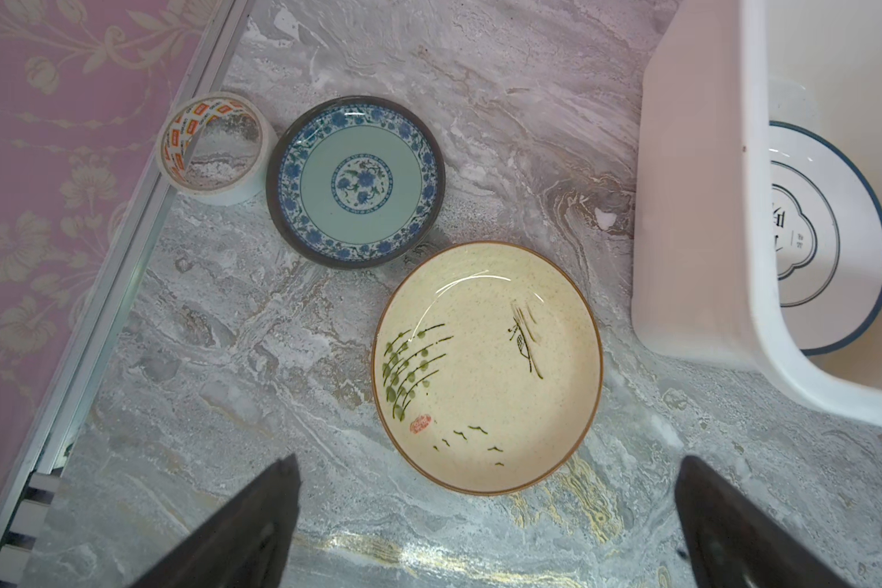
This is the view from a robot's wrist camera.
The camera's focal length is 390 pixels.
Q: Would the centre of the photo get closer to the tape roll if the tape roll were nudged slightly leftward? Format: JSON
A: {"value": "no"}
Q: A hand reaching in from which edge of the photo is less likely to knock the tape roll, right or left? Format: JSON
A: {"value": "right"}
